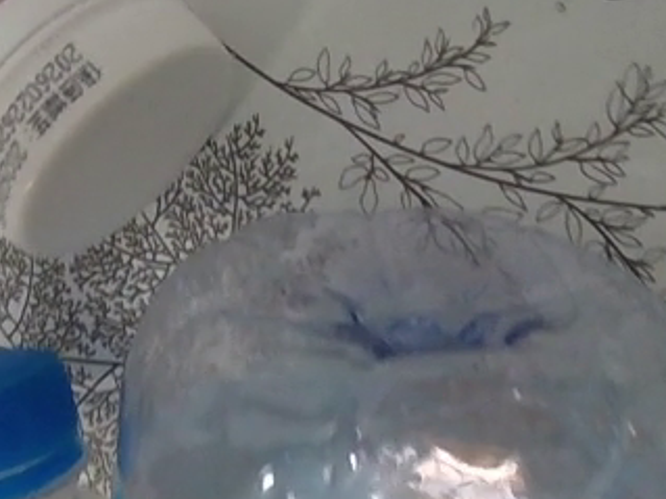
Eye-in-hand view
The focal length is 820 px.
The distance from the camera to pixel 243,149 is 5 inches.
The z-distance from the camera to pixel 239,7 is 5 inches.
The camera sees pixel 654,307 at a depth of 5 inches.
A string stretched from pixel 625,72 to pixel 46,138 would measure 3 inches.
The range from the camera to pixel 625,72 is 4 inches.
